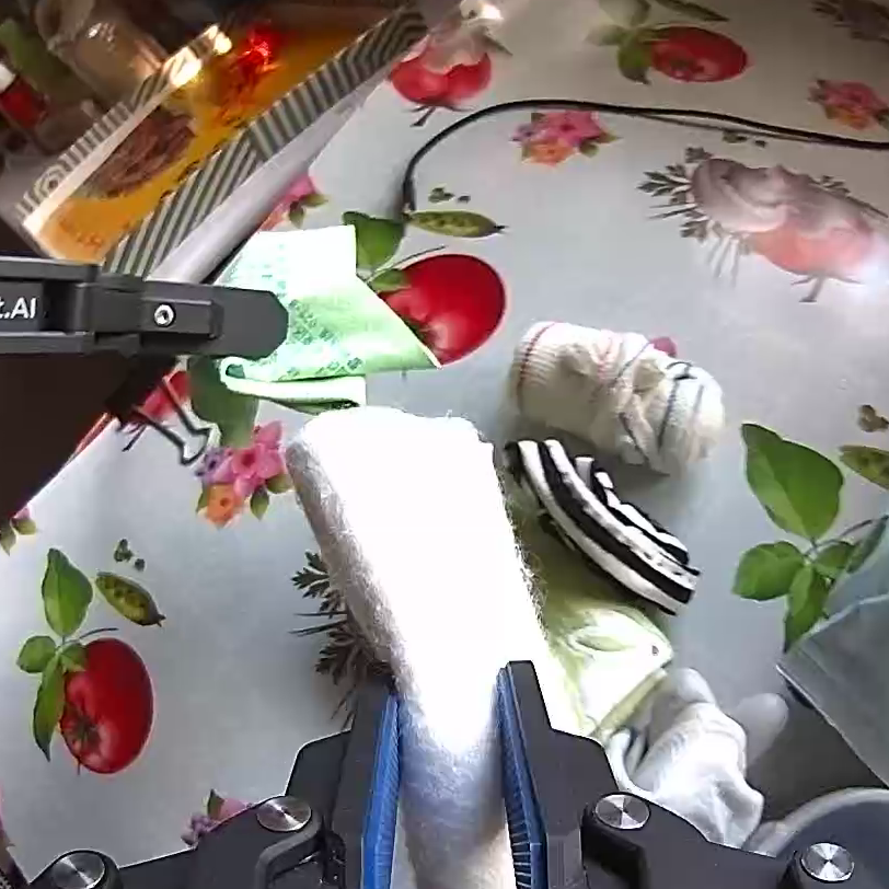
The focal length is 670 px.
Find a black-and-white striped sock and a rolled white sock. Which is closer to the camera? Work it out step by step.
Black-and-white striped sock: pixel (598, 521), depth ≈ 20.3 cm
Rolled white sock: pixel (620, 390), depth ≈ 22.5 cm
Depths: 20.3 < 22.5
Closer to the camera: black-and-white striped sock
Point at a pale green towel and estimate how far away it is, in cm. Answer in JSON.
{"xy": [609, 642], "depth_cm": 20.4}
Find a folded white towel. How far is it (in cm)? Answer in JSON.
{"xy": [423, 554], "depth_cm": 11.8}
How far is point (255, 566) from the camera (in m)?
0.293
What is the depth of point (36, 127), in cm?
55.0
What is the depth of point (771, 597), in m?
0.222
